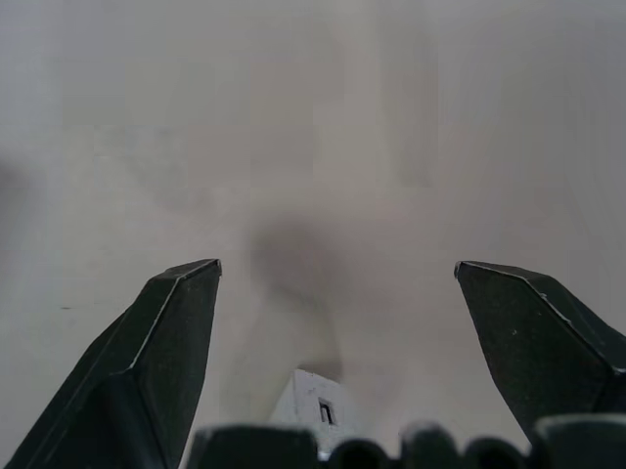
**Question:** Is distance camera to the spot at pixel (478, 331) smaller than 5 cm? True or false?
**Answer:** False

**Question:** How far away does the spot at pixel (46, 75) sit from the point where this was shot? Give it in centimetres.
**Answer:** 11.1 cm

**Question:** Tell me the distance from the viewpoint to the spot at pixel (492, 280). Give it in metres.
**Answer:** 0.085 m

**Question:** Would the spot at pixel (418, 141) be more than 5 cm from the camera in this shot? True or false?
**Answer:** True

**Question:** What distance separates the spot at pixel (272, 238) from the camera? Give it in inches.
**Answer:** 5.1 in

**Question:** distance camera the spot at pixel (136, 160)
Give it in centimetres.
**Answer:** 11.9 cm

